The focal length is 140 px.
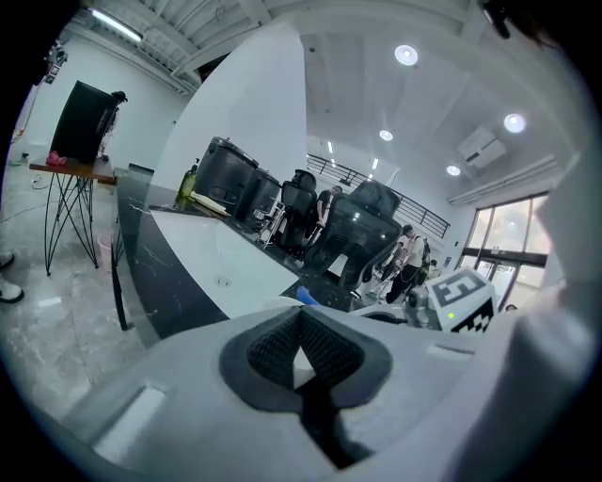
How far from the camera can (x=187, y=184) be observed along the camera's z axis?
507 mm

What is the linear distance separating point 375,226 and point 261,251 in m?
0.724

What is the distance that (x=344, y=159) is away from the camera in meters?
6.091

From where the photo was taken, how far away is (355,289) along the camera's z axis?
1015mm

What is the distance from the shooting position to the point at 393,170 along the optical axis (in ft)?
17.235

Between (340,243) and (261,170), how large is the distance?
159.3cm

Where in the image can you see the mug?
[299, 361]

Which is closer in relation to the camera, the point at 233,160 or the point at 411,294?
the point at 411,294

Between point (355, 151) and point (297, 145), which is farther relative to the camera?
point (355, 151)

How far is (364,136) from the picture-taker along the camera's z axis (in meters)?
4.947

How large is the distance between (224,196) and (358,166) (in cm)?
648.6

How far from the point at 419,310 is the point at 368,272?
1.821m

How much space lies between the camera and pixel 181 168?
801 mm

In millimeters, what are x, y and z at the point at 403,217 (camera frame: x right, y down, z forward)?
(4322, -866, 5151)

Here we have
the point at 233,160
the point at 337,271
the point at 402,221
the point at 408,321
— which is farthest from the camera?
the point at 402,221

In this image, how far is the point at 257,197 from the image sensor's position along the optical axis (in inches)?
75.51

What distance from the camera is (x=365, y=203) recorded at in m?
0.824

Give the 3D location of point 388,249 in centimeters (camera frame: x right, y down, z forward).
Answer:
(59.8, 7.7, 87.1)
